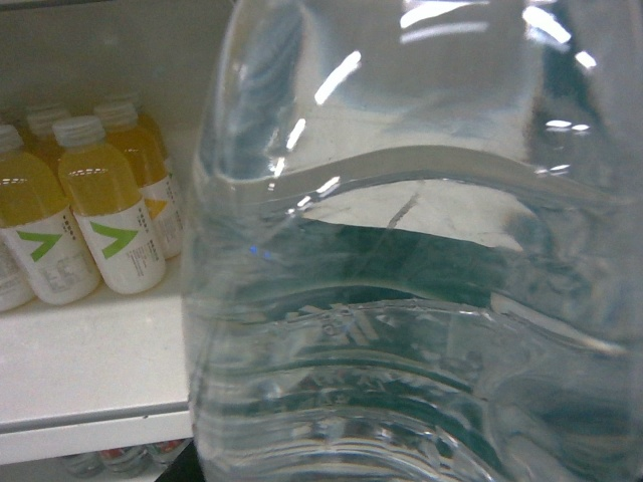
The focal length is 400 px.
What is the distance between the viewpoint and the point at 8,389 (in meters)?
0.34

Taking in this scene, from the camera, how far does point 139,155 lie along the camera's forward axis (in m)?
0.41

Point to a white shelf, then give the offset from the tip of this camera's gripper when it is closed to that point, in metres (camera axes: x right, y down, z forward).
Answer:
[90, 351], offset (-0.234, 0.072, 0.270)

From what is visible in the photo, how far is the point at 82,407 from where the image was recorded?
0.32 m

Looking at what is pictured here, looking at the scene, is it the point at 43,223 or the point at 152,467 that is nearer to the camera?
the point at 43,223

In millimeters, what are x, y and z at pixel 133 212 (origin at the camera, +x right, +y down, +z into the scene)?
(-196, -39, 394)

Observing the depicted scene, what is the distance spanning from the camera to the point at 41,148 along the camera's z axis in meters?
0.39

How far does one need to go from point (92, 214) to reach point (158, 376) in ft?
0.55

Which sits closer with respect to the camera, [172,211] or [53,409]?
[53,409]

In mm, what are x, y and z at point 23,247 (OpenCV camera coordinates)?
(-298, -4, 384)

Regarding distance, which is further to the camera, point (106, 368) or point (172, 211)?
point (172, 211)

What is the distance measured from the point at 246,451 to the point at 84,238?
0.41m

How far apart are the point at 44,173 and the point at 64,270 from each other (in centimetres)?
10.0

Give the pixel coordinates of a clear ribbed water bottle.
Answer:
(402, 261)

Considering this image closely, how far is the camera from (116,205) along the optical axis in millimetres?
380

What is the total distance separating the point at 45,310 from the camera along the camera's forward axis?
0.43 m

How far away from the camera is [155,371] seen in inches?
13.58

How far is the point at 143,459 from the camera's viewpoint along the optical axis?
565mm

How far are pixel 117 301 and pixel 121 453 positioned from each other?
25.0cm
